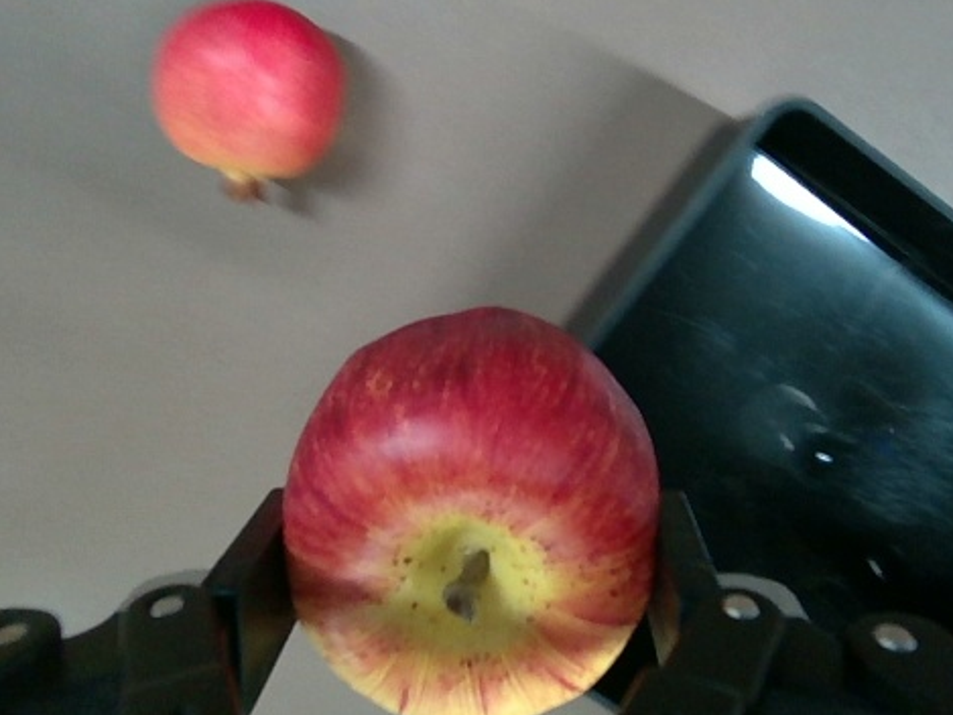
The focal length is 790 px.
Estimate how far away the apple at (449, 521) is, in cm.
13.9
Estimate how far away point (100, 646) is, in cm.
11.0
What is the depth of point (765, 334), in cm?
39.6
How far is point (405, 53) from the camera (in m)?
0.376
